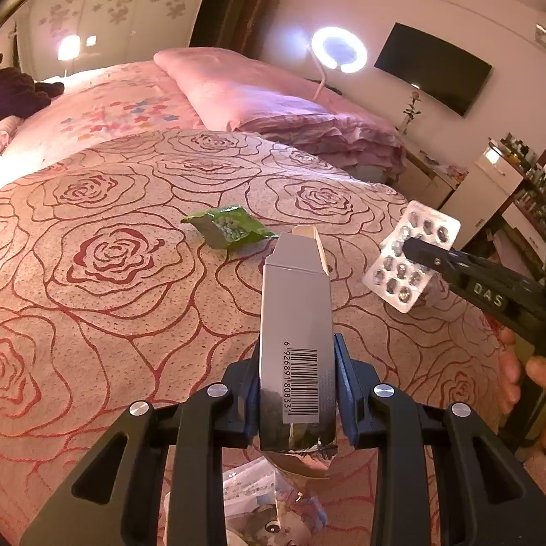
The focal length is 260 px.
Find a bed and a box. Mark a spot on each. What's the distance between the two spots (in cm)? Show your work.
Bed: at (88, 261), depth ≈ 14.5 cm
Box: at (296, 311), depth ≈ 10.3 cm
Offset across the image ≈ 15.6 cm
Depth offset = 14.5 - 10.3 = 4.2 cm
Straight-line distance = √(offset across the image² + depth offset²) = √(15.6² + 4.2²) = 16.2 cm
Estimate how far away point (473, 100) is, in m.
1.195
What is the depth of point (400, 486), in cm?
4.1
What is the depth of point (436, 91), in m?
1.364
